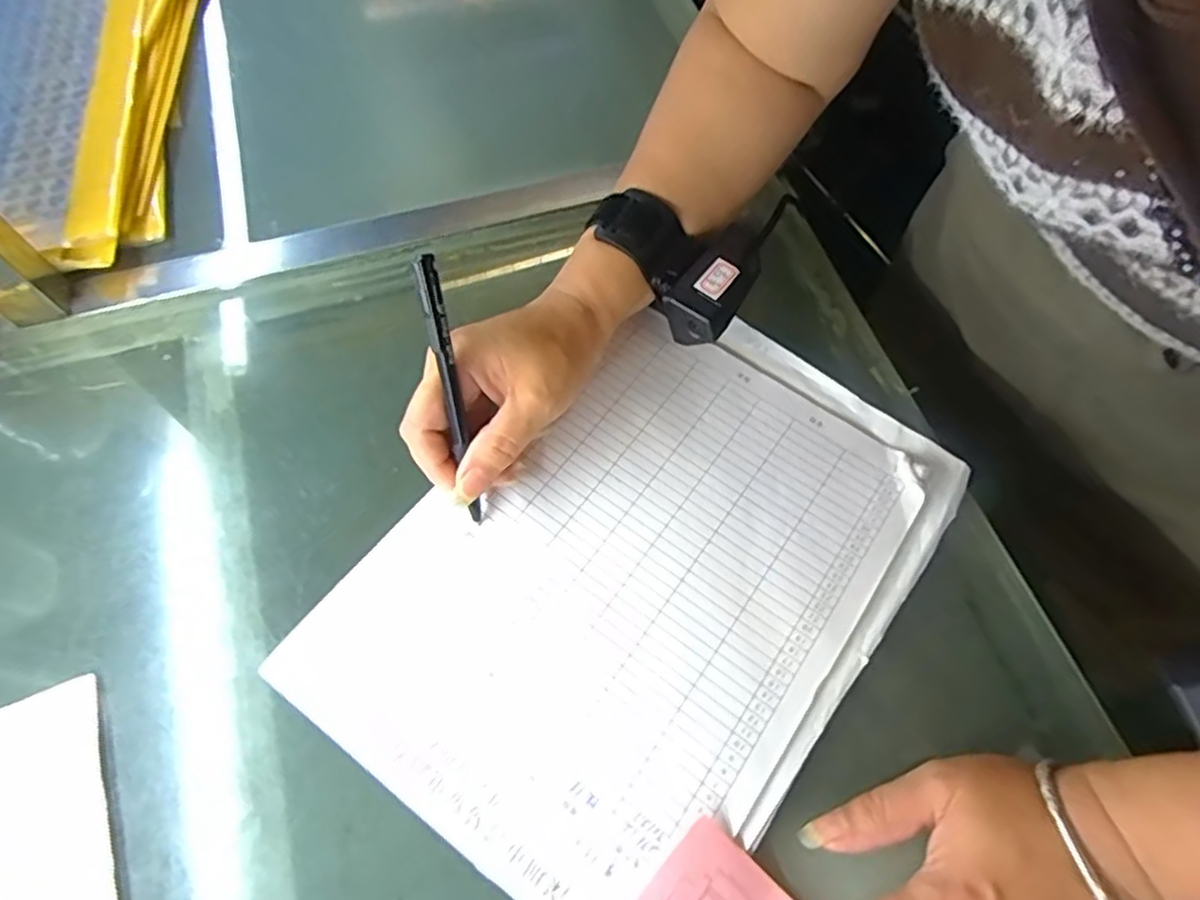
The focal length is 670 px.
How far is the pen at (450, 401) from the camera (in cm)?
31.8
